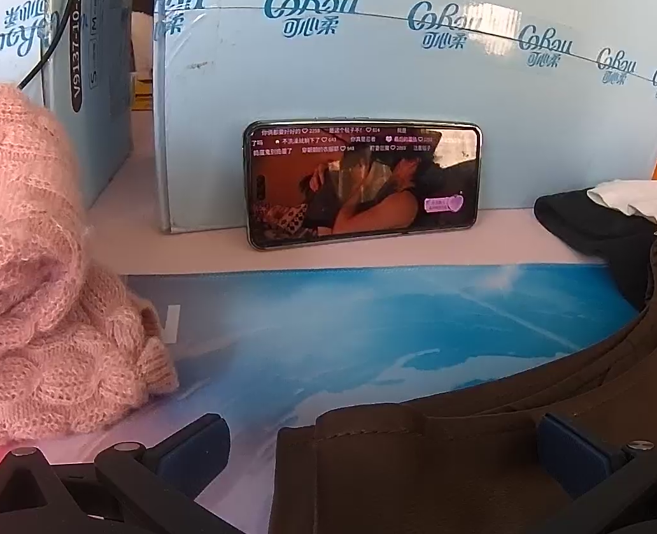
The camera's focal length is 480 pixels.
[request] Looking at this photo, what's the depth of the mat seen at (384, 328)?
[reply] 22.7 centimetres.
[request] Tell me the distance between pixel (406, 90) and pixel (185, 1).
[reply] 14.7 centimetres.
[request] Depth check: which is nearer the camera, pixel (185, 1) or pixel (605, 519)?
[reply] Pixel (605, 519).
[request] From this vantage point, how far off is pixel (406, 90)?
[reply] 28.8 centimetres.
[request] I'm trying to figure out if pixel (472, 229) or pixel (162, 500) is closer to the camera. Which?
[reply] Pixel (162, 500).
[request] how about pixel (496, 317), is it farther than 30 centimetres from the camera
[reply] Nope.
[request] From where this photo was taken, how far away is pixel (444, 304)?
[reply] 24.8 centimetres.
[request] Estimate the true distance between pixel (162, 500) and the mat seen at (384, 328).
[reply] 16.3 centimetres.
